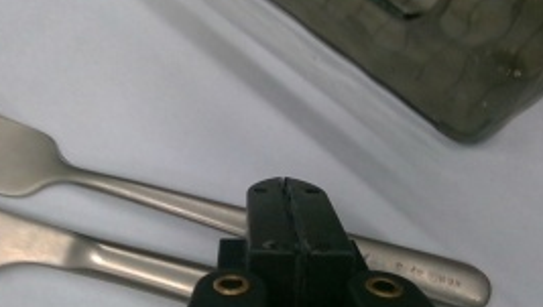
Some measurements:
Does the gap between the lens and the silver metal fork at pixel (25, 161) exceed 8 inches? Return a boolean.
false
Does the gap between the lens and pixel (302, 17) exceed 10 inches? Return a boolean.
false
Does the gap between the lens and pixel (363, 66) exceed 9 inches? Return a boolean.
false
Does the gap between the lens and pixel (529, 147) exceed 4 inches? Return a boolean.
true
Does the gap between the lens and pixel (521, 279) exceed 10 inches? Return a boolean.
false
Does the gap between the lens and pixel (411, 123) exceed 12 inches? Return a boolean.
false
